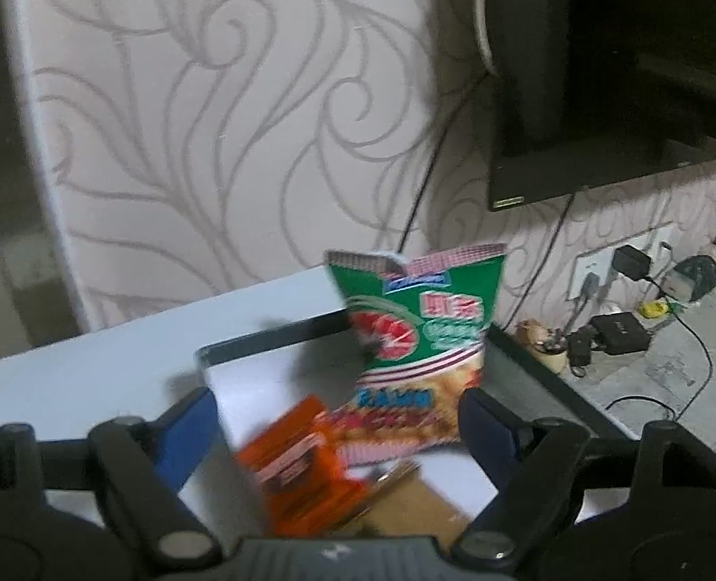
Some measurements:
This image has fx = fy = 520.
(1) What's the depth to the tray at x=261, y=341? No need to be exact.
Solution: approximately 0.30 metres
(2) What's the depth to the green prawn-cracker bag at x=421, y=345? No need to be exact.
Solution: approximately 0.25 metres
(3) What's the depth to point x=477, y=133? No need to be exact.
Solution: approximately 0.60 metres
(4) What's the depth to the orange packet at x=303, y=469? No need to be exact.
Solution: approximately 0.23 metres
